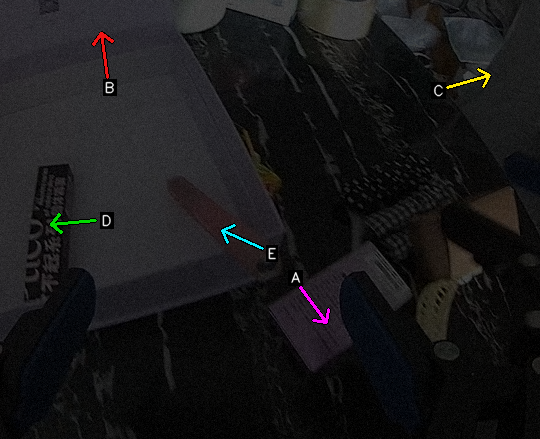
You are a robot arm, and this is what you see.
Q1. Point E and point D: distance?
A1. 0.121 m

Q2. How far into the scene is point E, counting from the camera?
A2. 0.194 m

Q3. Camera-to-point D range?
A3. 0.218 m

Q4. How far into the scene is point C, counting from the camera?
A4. 0.481 m

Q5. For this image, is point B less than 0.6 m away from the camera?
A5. Yes

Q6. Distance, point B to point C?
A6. 0.538 m

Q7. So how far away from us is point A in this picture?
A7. 0.227 m

